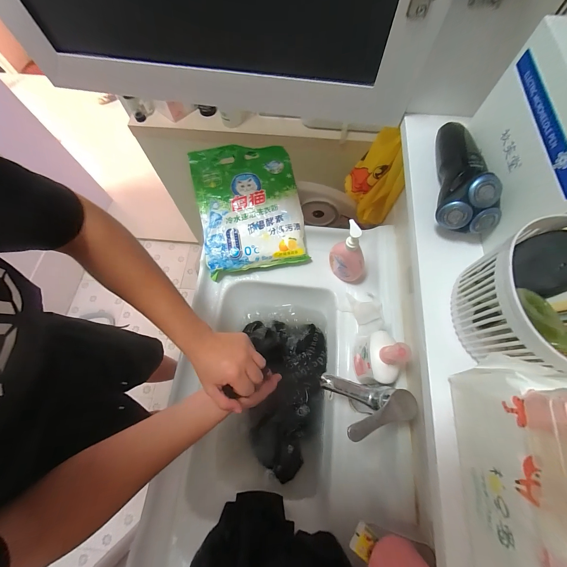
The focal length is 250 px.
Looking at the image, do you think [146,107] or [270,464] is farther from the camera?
[146,107]

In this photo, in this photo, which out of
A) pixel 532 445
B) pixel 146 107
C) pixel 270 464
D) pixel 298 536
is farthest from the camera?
pixel 146 107

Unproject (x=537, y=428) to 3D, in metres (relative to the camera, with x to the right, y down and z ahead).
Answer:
(0.146, 0.083, 0.146)

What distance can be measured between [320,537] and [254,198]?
71.4cm

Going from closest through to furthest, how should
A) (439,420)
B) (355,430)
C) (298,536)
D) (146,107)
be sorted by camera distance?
(439,420) < (355,430) < (298,536) < (146,107)

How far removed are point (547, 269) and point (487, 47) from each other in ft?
0.894

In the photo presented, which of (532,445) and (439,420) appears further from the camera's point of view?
(439,420)

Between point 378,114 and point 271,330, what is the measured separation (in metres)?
0.457

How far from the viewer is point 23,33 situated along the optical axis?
1.112 feet

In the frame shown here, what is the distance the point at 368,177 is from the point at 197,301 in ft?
1.733

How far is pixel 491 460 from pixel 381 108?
0.409 metres

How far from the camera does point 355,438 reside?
0.360 metres

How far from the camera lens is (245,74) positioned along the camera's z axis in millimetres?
344

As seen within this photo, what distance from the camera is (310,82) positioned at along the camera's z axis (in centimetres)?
33.8

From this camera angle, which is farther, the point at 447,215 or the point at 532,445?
the point at 447,215

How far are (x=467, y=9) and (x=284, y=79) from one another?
20.1 centimetres

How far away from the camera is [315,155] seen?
2.716 ft

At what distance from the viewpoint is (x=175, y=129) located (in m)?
0.791

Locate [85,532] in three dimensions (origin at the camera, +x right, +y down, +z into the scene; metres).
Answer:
(-0.232, 0.292, 0.298)

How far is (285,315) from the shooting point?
68.8 centimetres

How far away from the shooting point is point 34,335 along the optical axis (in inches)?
18.19

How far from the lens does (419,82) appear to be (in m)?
0.324

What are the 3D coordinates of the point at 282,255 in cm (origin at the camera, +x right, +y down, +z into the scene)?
(-0.4, -7.0, 63.7)
